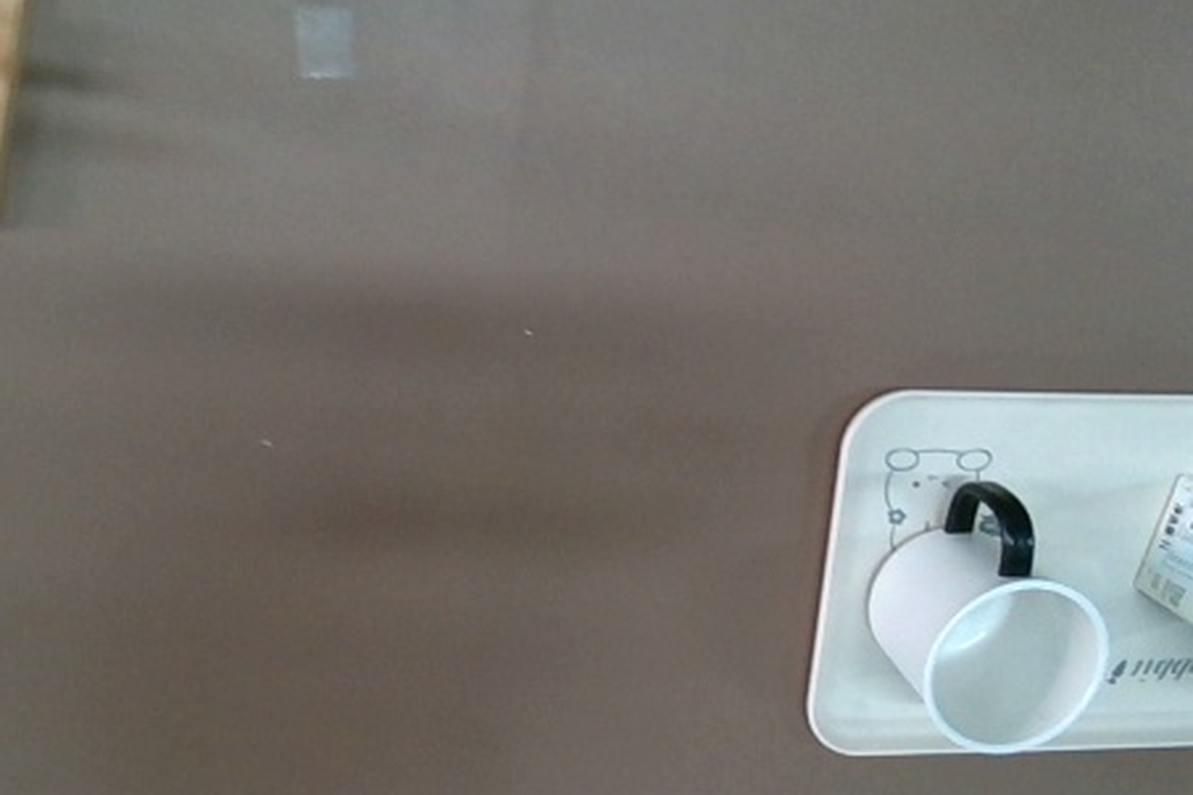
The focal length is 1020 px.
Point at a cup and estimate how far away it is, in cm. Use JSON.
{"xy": [1002, 648], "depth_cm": 56.6}
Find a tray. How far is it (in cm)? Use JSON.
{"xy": [1094, 461], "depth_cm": 55.7}
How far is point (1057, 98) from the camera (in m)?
0.49
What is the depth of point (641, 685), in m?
0.57
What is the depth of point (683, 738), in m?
0.58
